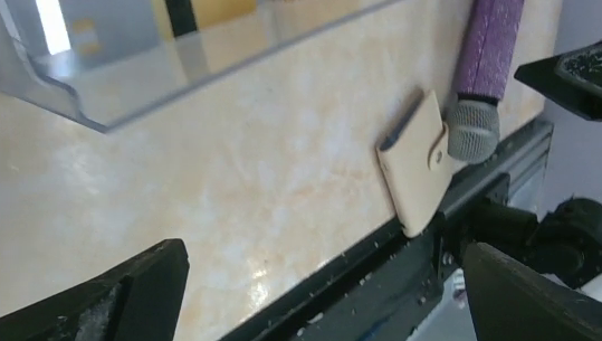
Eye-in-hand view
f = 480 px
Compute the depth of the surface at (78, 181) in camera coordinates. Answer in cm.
19.3 cm.

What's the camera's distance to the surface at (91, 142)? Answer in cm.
19.4 cm.

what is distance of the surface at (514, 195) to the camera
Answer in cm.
68.6 cm.

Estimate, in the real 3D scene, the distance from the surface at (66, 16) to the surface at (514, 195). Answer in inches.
25.8 in.

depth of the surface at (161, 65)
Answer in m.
0.194 m.

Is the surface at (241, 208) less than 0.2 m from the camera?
Nope.

